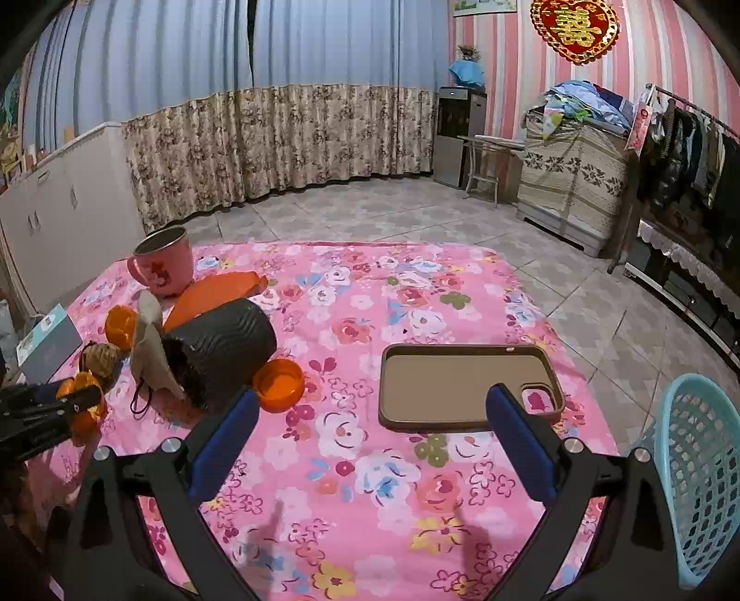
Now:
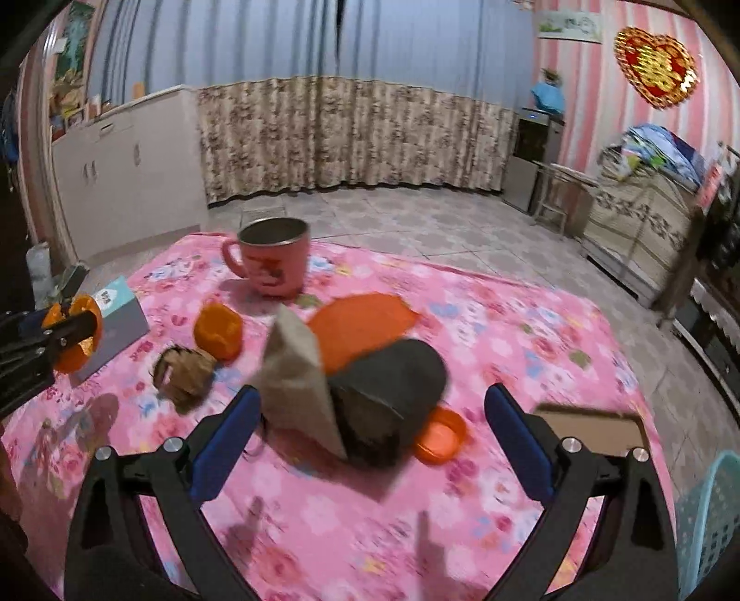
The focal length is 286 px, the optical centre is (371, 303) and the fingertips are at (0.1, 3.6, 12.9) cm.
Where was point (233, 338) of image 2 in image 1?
[128, 328]
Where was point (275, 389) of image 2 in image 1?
[139, 353]
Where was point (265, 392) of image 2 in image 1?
[136, 359]
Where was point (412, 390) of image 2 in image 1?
[216, 336]
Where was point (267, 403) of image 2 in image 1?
[139, 369]
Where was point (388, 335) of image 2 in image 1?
[225, 300]
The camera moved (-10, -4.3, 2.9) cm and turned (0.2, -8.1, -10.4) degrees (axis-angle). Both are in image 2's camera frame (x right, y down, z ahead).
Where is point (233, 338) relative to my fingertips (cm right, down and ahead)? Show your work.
Match in image 1: (128, 328)
Lens distortion: too large to triangulate
Depth by eye ≈ 21.8 cm
Right of the camera ≈ -11.5 cm
Down from the camera ≈ 2.9 cm
Offset = (right, down, depth) - fingertips = (-11.5, 2.9, 21.8) - (0.1, 3.6, 12.9) = (-11.6, -0.7, 8.9) cm
Is that point where the fingertips would close? no
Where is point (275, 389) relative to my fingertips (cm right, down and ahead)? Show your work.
Match in image 1: (139, 353)
Lens distortion: too large to triangulate
Depth by eye ≈ 15.3 cm
Right of the camera ≈ -5.5 cm
Down from the camera ≈ 5.0 cm
Offset = (right, down, depth) - fingertips = (-5.5, 5.0, 15.3) - (0.1, 3.6, 12.9) = (-5.6, 1.4, 2.4) cm
Is that point where the fingertips would close? no
